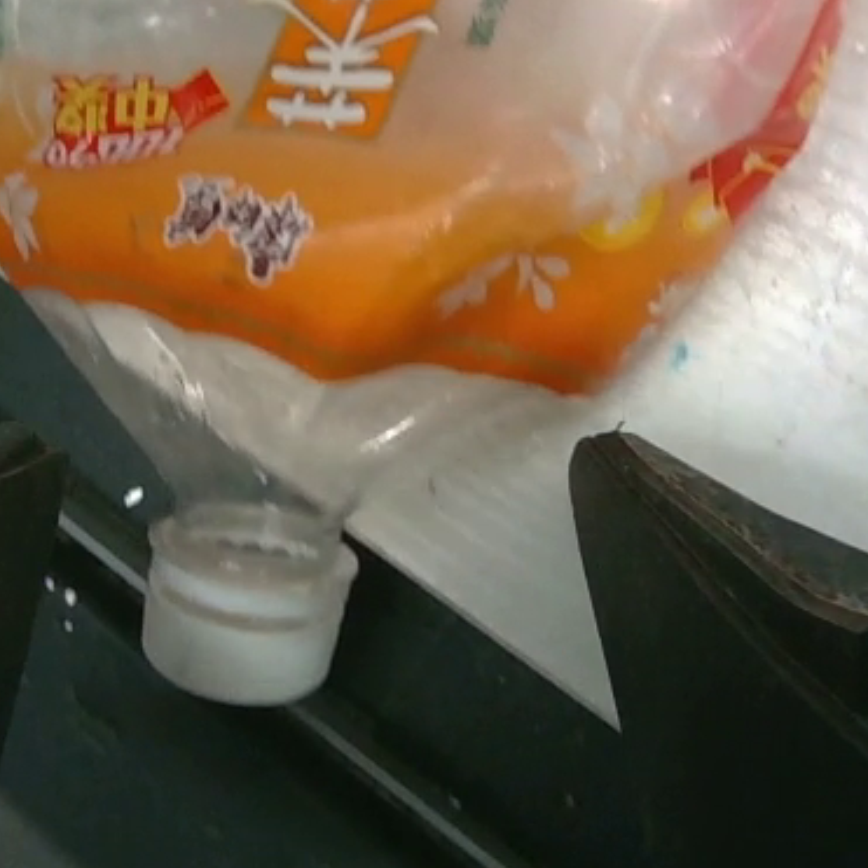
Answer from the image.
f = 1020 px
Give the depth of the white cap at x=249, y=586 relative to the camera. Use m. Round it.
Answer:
0.14
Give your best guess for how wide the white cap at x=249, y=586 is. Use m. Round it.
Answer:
0.03
